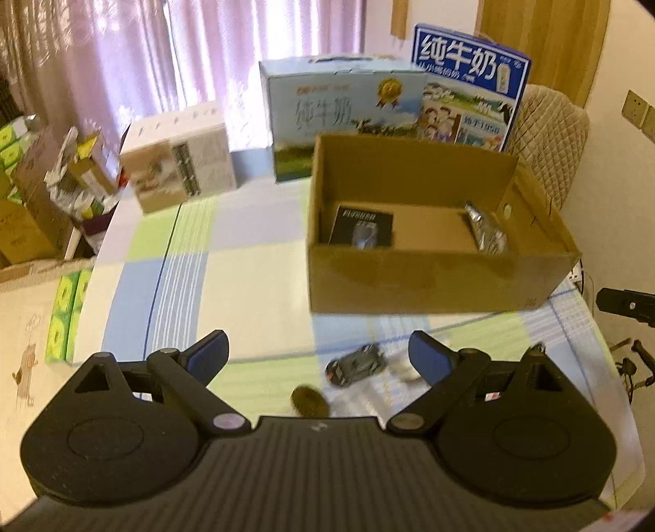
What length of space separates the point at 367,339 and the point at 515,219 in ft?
1.050

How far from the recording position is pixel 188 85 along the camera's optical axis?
44.70 inches

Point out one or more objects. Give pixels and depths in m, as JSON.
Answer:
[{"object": "black shaver box", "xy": [362, 225], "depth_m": 0.405}, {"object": "silver foil pouch", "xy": [484, 231], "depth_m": 0.415}]

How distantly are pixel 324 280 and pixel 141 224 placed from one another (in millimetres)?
365

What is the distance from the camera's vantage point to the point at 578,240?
2.463 ft

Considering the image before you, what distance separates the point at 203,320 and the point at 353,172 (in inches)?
11.94

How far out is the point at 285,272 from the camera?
415 mm

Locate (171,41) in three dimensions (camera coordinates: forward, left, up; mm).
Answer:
(940, 634, 936)

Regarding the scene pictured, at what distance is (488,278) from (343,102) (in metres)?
0.343

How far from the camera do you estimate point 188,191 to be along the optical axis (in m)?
0.487

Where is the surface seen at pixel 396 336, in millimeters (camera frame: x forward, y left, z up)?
(356, -93, -92)

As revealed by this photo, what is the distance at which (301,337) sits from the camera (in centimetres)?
35.6

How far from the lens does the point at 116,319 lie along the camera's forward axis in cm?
35.6

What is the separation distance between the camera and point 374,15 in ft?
3.021

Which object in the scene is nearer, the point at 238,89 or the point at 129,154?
the point at 129,154

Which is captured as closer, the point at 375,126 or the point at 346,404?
the point at 346,404

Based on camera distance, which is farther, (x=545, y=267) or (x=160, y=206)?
(x=160, y=206)

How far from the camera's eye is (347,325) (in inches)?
14.37
